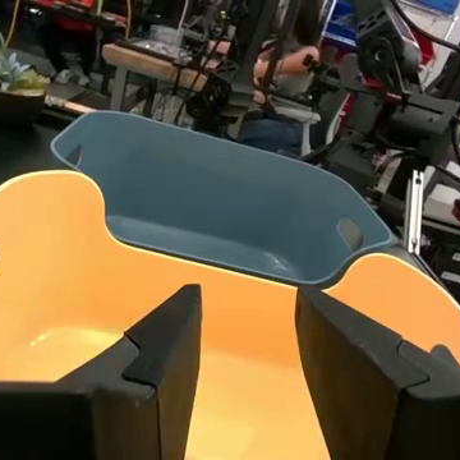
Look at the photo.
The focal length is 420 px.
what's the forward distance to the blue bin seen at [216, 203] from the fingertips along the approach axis 38.2 centimeters or so.
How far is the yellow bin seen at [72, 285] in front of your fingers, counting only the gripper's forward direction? The yellow bin seen at [72, 285]: 16.9 centimeters.
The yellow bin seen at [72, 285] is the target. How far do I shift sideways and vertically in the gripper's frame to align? It's 11.0 centimeters left and 8.0 centimeters down in the gripper's frame.
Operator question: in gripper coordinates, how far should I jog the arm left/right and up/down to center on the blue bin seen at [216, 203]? To center the blue bin seen at [216, 203] on the tool axis, the gripper moves 0.5 centimeters left and 7.9 centimeters down.
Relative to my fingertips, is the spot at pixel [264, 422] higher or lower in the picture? In the picture, the spot at pixel [264, 422] appears lower than the fingertips.
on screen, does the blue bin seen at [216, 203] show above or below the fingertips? In the photo, the blue bin seen at [216, 203] is above the fingertips.
